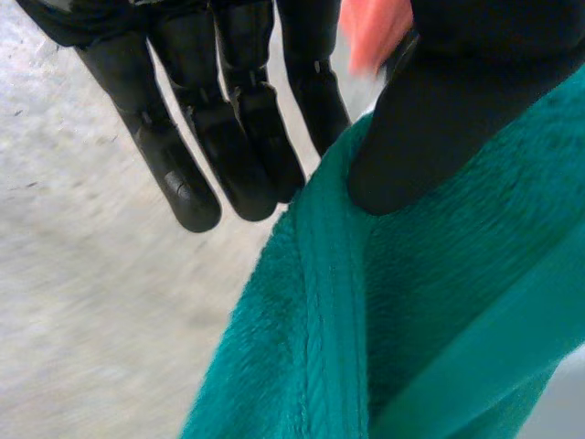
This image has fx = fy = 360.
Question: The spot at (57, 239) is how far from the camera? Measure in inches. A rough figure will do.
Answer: about 20 inches

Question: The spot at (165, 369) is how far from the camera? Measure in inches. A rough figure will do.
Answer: about 20 inches

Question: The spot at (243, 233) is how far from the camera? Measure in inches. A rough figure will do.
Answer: about 25 inches

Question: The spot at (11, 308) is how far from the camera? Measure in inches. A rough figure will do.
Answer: about 18 inches

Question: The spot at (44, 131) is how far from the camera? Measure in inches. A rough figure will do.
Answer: about 22 inches

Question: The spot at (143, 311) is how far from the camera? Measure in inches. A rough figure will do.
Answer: about 21 inches

